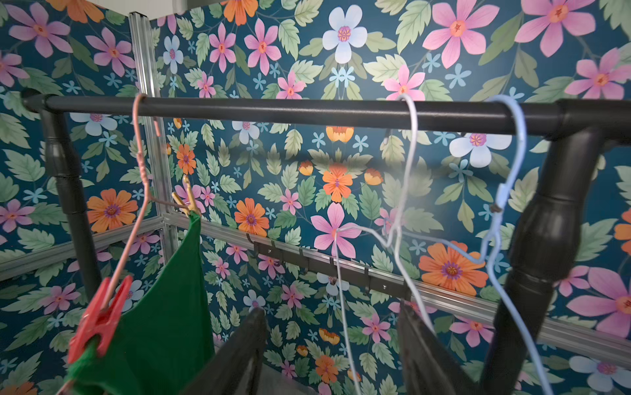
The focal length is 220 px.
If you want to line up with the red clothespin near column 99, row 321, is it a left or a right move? left
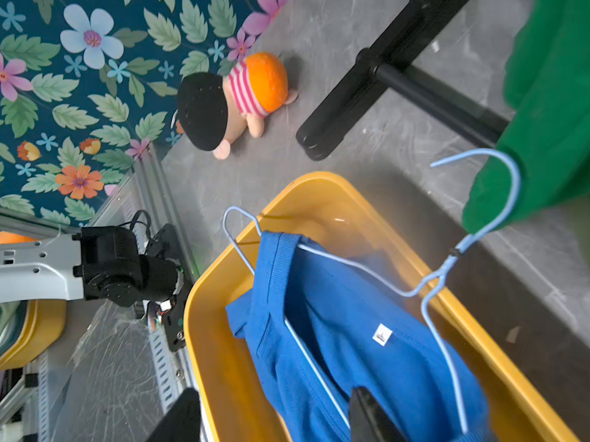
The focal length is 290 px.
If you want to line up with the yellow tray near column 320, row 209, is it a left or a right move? right
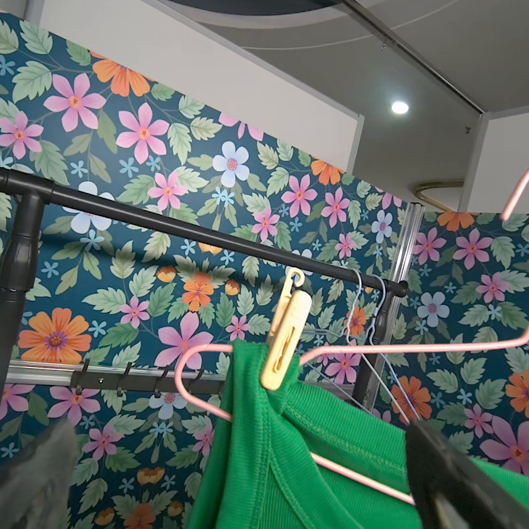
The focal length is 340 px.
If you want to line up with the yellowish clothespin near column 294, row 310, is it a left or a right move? right
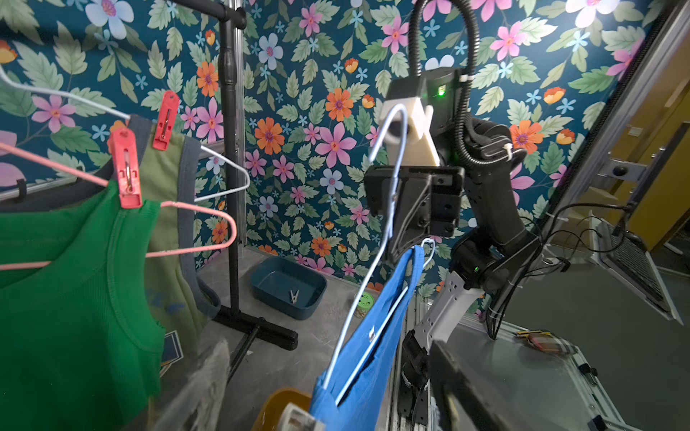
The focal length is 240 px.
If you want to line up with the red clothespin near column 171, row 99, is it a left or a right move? left
